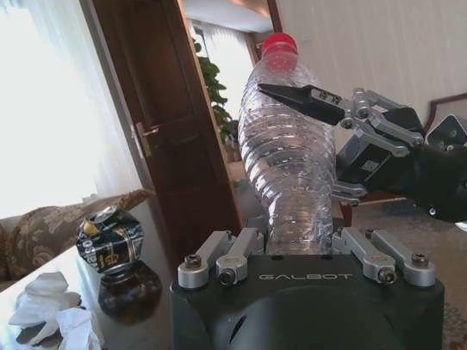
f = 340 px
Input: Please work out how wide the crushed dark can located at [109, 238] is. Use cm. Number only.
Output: 9.9
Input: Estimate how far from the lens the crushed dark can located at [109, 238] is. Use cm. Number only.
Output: 55.0
